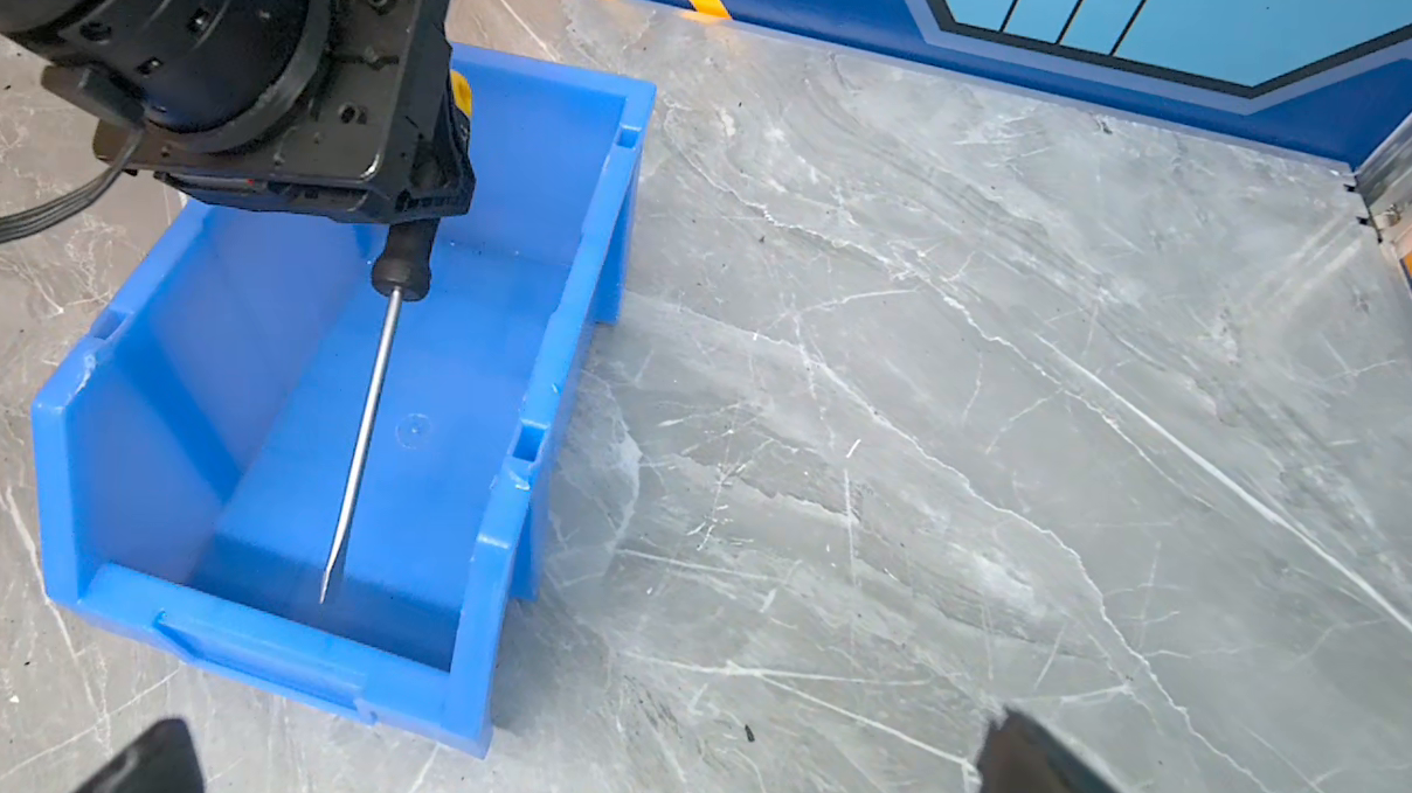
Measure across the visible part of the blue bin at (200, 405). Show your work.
Actual size ≈ 15.3 cm
Edge pixels: (122, 289), (564, 420)
Size in the image = √((564 − 122)² + (420 − 289)²) = 461 px
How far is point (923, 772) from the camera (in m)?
0.287
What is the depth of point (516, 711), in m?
0.293
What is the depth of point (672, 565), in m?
0.328
